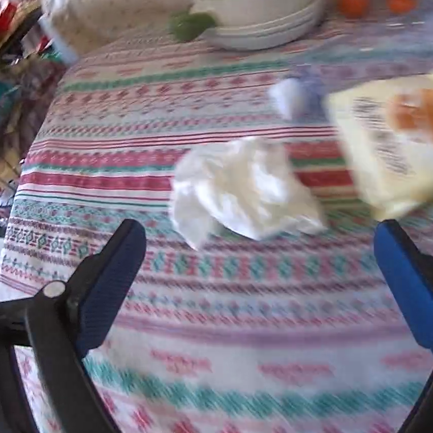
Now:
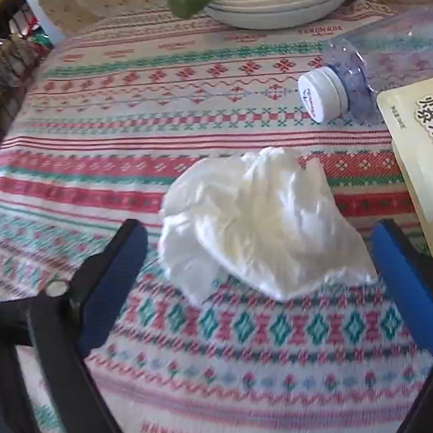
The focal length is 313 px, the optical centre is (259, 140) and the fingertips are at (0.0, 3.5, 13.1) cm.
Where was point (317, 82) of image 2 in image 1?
[288, 90]
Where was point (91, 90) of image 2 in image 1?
[108, 102]
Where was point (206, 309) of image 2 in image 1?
[203, 255]
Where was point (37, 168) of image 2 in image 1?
[66, 164]
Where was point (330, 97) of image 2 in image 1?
[298, 102]
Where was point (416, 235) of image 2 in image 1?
[359, 200]
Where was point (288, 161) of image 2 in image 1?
[261, 145]
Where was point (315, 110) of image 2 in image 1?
[286, 111]
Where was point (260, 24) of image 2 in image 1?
[247, 45]
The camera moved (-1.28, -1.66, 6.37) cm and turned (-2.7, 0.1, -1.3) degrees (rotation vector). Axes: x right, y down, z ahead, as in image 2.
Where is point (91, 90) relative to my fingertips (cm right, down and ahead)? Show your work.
Same point in image 1: (108, 102)
Lens distortion: too large to triangulate
Depth ≈ 26.8 cm
Right of the camera ≈ -16.2 cm
Down from the camera ≈ -4.8 cm
Offset = (right, down, depth) - fingertips = (-16.2, -4.8, 26.8) - (0.0, 3.5, 13.1) = (-16.2, -8.3, 13.7) cm
Would the fingertips close on that exact spot? no
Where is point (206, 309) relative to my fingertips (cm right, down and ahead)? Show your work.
Same point in image 1: (203, 255)
Lens distortion: too large to triangulate
Depth ≈ 13.9 cm
Right of the camera ≈ -2.6 cm
Down from the camera ≈ 8.5 cm
Offset = (right, down, depth) - fingertips = (-2.6, 8.5, 13.9) - (0.0, 3.5, 13.1) = (-2.6, 5.0, 0.8) cm
Would the fingertips close on that exact spot? no
